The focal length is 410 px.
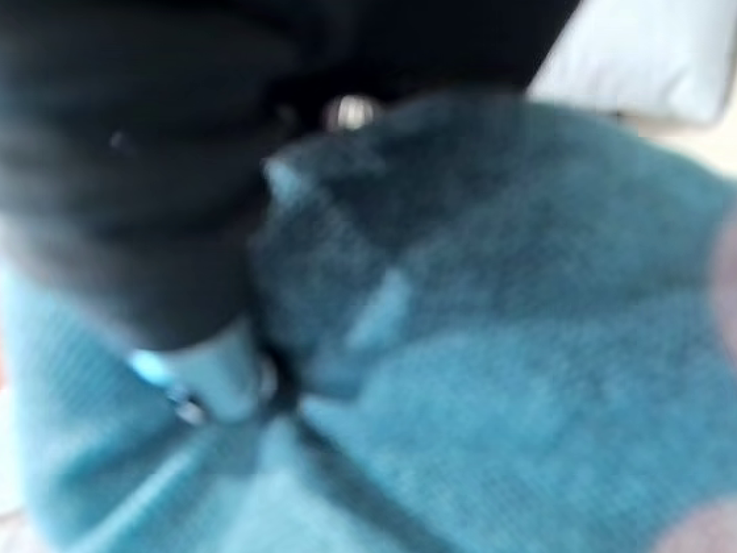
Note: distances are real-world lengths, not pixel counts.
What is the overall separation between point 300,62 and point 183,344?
48 millimetres

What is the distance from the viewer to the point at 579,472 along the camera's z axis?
0.228 ft

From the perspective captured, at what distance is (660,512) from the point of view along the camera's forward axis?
0.216 feet

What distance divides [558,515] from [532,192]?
0.058 m

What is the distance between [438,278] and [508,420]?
2.8 cm

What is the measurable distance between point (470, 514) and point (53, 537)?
0.079 m

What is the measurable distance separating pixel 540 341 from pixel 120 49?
0.230 feet

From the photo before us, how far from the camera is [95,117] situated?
0.153 ft

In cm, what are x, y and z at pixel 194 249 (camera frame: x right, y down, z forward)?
(-2.6, -0.4, 6.2)

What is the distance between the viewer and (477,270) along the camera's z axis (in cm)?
7.5

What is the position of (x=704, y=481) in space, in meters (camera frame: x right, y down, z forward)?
(0.055, 0.033, 0.066)

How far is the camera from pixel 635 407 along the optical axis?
69mm

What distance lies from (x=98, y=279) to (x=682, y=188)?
103 millimetres

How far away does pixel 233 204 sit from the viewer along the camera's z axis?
6.2 cm

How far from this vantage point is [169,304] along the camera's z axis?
0.065 metres

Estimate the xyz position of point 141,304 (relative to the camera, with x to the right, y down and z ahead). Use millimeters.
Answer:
(-35, 4, 64)

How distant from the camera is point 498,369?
71 mm

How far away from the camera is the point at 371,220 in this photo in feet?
0.260
